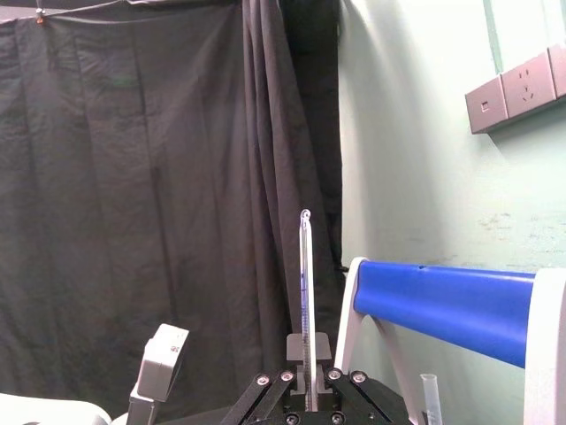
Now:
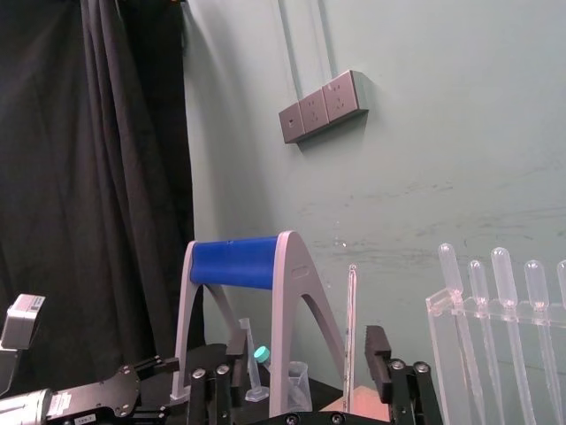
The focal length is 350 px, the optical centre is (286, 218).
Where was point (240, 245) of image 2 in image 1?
[443, 277]
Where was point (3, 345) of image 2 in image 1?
[139, 392]
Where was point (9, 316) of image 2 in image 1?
[146, 359]
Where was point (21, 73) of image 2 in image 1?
[190, 77]
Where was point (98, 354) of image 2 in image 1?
[240, 356]
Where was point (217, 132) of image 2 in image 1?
[374, 126]
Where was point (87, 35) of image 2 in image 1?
[246, 33]
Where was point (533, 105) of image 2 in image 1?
out of view
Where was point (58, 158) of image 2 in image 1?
[215, 157]
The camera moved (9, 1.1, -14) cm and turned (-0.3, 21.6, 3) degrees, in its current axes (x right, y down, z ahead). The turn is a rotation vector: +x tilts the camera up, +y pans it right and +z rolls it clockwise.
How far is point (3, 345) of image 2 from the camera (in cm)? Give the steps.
In image 1: (139, 392)
Lens distortion: small
Corrected for the turn = (139, 392) rotated by (0.3, -21.6, -3) degrees = (-42, 452)
Parallax in y = 452 - 345 = 107 px
Pixels from centre = 452 - 218 = 234 px
Depth = (focal length * move down - pixels from centre * move ahead) / parallax = (350 * 1.1 - 234 * (-14)) / 107 = (385 - (-3276)) / 107 = 3661 / 107 = 34.2 cm
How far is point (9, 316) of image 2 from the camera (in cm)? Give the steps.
In image 1: (146, 359)
Lens distortion: small
Corrected for the turn = (146, 359) rotated by (0.3, -21.6, -3) degrees = (-33, 408)
Parallax in y = 408 - 316 = 92 px
Pixels from centre = 408 - 218 = 190 px
Depth = (focal length * move down - pixels from centre * move ahead) / parallax = (350 * 1.1 - 190 * (-14)) / 92 = (385 - (-2660)) / 92 = 3045 / 92 = 33.1 cm
